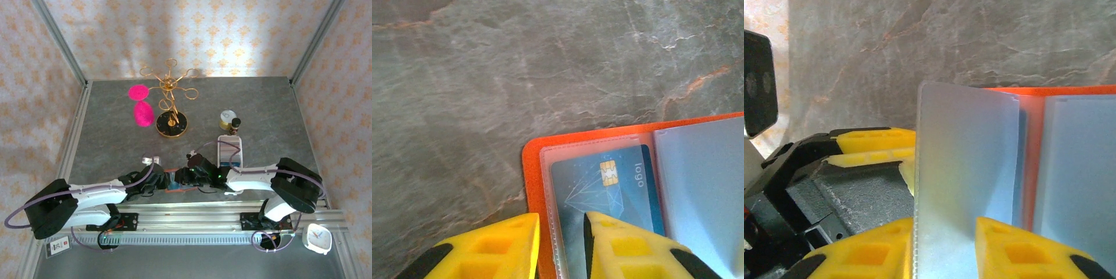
Q1. Is the pale frosted sheet at (962,145) less than 0.07 m away from the gripper tips or not?
A1. yep

